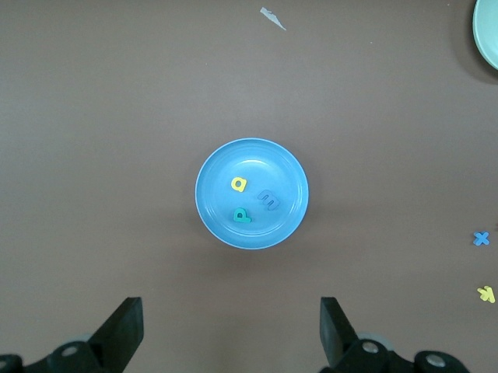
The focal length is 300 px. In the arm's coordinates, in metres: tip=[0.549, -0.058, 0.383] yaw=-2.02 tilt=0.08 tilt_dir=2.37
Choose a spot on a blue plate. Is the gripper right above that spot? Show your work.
Blue plate: pixel (251, 186)
Where the gripper would land: (251, 188)
Error right in the picture ≈ 0.000 m
Error up in the picture ≈ 0.004 m
Picture right, in the arm's axes = (cos(yaw), sin(yaw)) = (cos(-2.02), sin(-2.02)) = (-0.434, -0.901)
Picture up, in the arm's axes = (-sin(yaw), cos(yaw)) = (0.901, -0.434)
Move = error right × picture right + error up × picture up = 0.000 × (-0.434, -0.901) + 0.004 × (0.901, -0.434) = (0.004, -0.002) m
Target = tip + move = (0.549, -0.058) + (0.004, -0.002) = (0.553, -0.060) m
Length of the move = √(0.004² + (-0.002)²) = 0.004 m
Lined up (within 0.02 m)? 0.004 < 0.02, so yes
